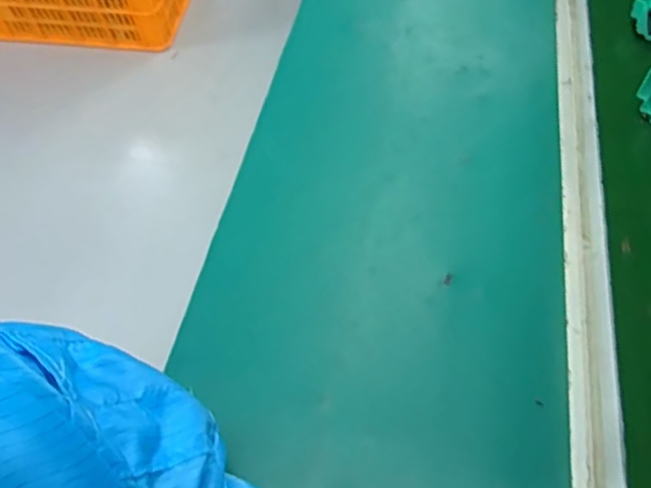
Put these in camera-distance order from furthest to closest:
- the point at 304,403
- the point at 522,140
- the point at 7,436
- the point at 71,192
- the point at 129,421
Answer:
the point at 71,192 > the point at 522,140 > the point at 304,403 > the point at 129,421 > the point at 7,436

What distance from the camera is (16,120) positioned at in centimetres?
167.4

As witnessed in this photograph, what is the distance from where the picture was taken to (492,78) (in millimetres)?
590

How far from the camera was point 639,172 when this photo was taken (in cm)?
55.0

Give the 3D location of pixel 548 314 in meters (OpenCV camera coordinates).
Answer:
(0.177, 0.055, 0.454)

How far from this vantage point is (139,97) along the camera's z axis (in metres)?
1.67

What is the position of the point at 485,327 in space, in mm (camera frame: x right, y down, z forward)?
(127, 66, 456)

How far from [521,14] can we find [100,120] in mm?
1333

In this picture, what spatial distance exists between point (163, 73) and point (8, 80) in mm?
447

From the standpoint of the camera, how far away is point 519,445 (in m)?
0.41

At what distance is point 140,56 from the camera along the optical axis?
170.2 centimetres

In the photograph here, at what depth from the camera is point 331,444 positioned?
41.9 cm

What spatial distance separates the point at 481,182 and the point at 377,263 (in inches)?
5.04

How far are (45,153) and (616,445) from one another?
1629 millimetres

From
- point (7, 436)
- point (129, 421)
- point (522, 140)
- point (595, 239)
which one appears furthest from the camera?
point (522, 140)

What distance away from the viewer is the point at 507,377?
433mm

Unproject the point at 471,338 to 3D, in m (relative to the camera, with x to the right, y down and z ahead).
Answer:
(0.114, 0.073, 0.451)

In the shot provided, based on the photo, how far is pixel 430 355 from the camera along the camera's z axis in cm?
44.7

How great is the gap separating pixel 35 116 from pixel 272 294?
58.38 inches

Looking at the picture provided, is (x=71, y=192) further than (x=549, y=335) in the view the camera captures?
Yes

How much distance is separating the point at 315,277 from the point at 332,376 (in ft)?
0.27

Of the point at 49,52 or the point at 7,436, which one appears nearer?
the point at 7,436

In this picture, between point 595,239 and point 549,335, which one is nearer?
point 549,335
